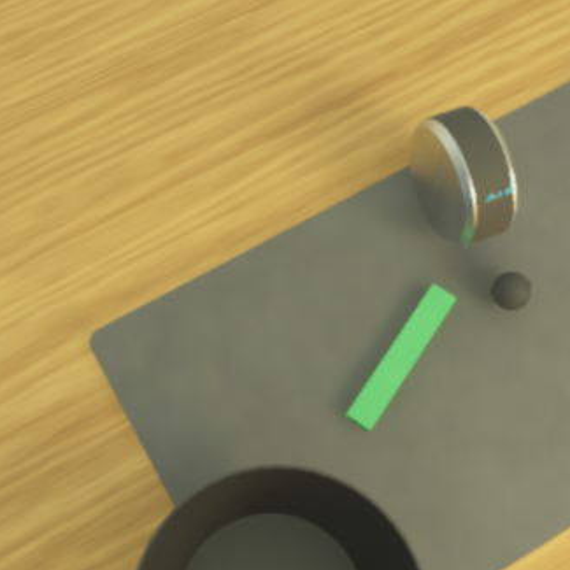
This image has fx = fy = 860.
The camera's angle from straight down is 19 deg.
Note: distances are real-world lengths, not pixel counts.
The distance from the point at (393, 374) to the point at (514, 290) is 94 millimeters.
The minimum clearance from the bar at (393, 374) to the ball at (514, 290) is 23 millimeters.
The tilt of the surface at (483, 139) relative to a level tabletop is 5 deg.
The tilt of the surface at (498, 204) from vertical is 38 deg.
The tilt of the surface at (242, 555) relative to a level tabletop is 0 deg.
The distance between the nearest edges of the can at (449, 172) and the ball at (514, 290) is 25 millimeters.
